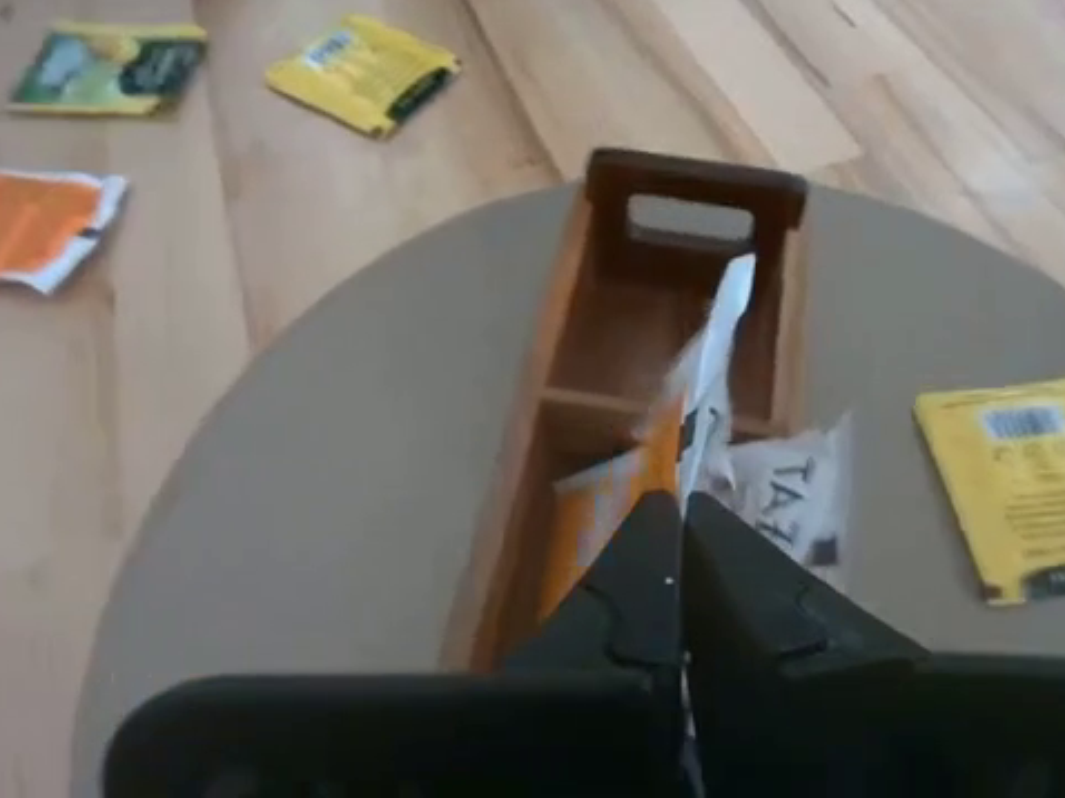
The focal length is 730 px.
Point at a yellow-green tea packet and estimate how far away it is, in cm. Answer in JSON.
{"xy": [110, 70], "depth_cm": 34.3}
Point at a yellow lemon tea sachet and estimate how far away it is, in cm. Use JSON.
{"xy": [368, 72], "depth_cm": 34.2}
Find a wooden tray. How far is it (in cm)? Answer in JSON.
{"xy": [636, 277], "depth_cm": 25.9}
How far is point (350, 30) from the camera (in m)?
0.361
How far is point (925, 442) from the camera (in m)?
0.246
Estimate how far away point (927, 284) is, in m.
0.284
